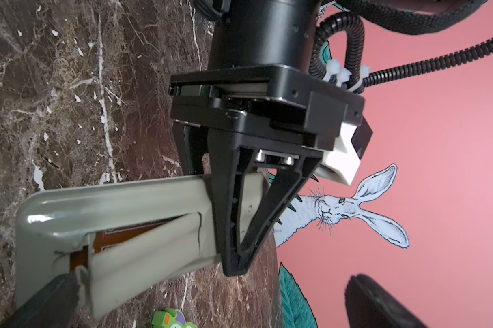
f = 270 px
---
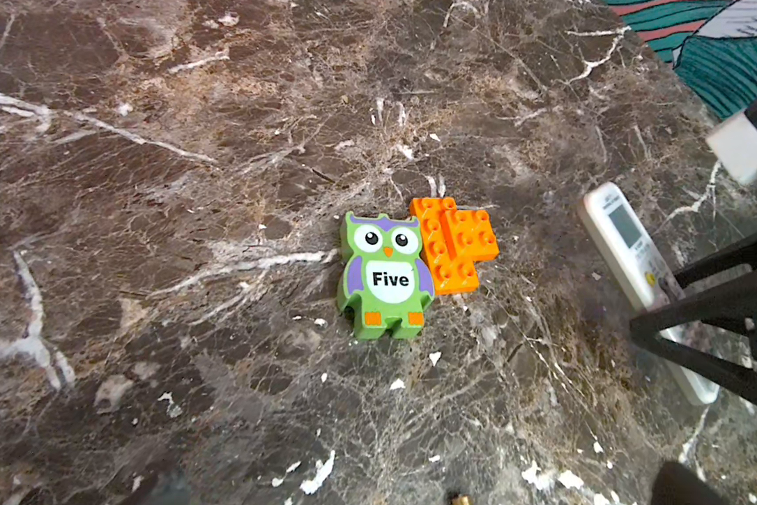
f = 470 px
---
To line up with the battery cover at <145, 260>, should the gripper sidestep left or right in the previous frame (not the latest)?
left
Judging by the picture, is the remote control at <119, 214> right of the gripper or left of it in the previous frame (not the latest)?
left
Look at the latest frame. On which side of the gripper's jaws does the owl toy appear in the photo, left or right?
left
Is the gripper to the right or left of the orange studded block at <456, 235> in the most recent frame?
left
